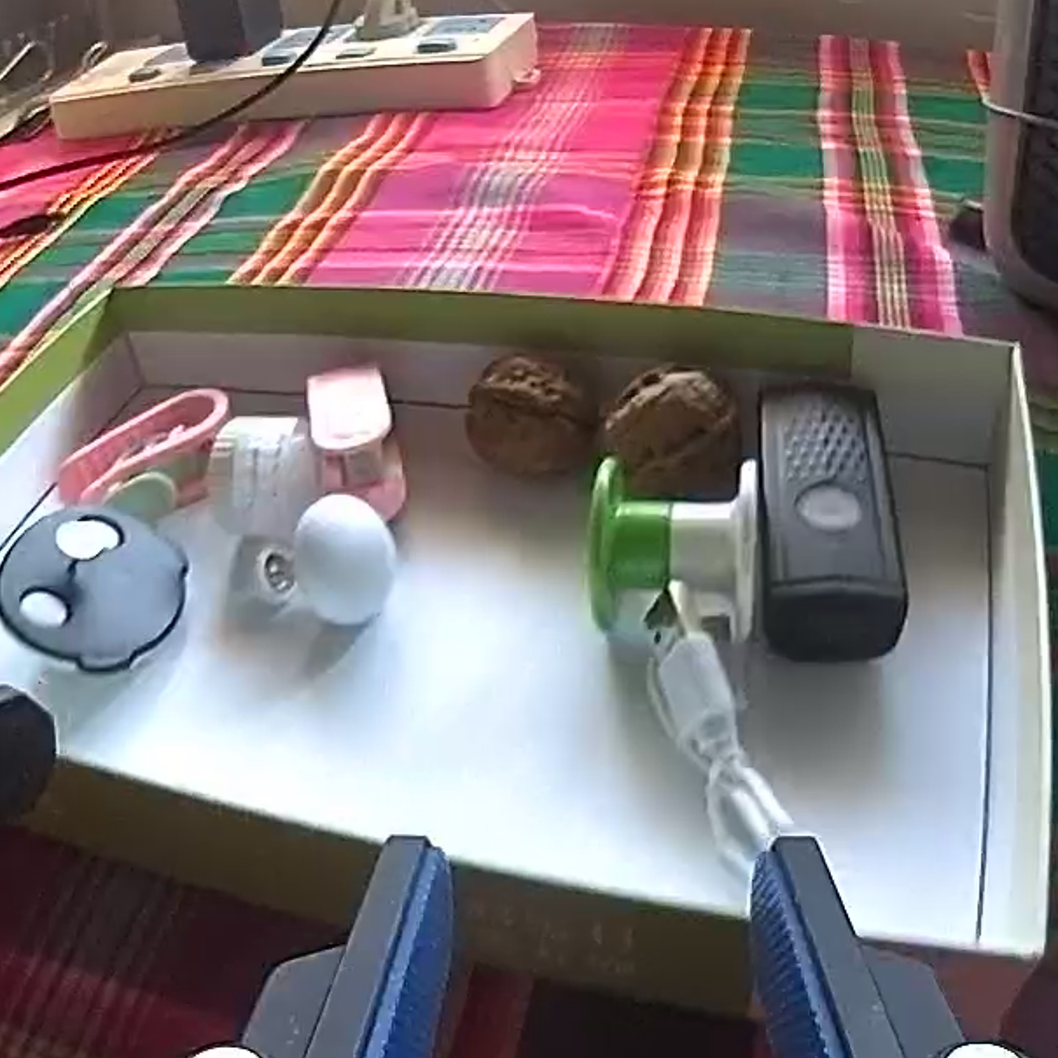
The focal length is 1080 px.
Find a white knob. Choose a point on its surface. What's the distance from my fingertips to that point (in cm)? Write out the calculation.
Where the fingertips would meet: pixel (599, 892), depth ~ 12.9 cm
White knob: pixel (347, 556), depth ~ 20.8 cm
Ahead = object depth - fingertip depth = 20.8 - 12.9 = 7.9 cm
Right of the fingertips ~ -4.9 cm
Down from the fingertips ~ -4.4 cm
Total distance = sqrt(ahead**2 + right**2 + down**2) = sqrt(7.9**2 + (-4.9)**2 + (-4.4)**2) = 10.3 cm
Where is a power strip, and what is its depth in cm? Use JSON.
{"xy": [301, 65], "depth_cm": 43.9}
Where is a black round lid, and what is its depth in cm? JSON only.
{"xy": [90, 590], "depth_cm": 20.7}
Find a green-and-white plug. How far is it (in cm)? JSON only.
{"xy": [660, 544], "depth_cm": 20.0}
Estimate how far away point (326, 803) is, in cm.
18.8
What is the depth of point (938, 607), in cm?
21.1
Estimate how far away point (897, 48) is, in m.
0.480
